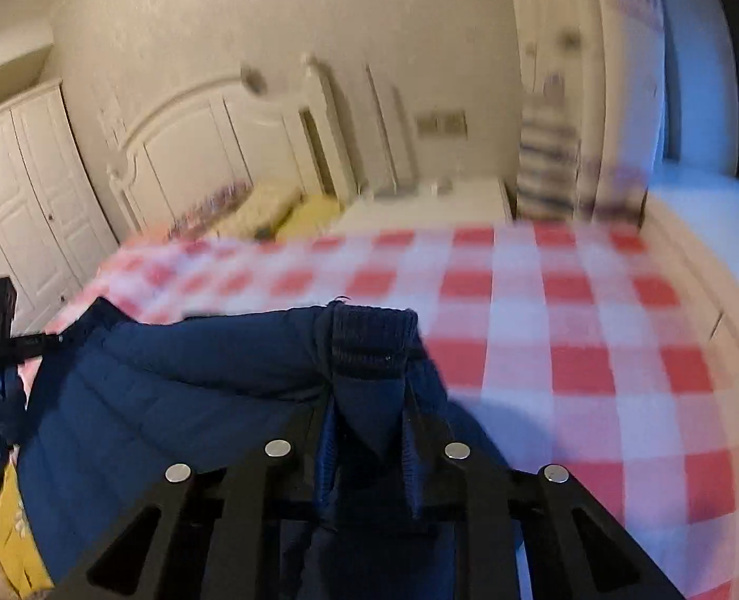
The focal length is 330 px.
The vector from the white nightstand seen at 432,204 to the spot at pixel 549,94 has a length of 0.480 m.
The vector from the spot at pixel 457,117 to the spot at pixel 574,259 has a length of 0.833 m.
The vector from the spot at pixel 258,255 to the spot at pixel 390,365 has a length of 0.510 m.
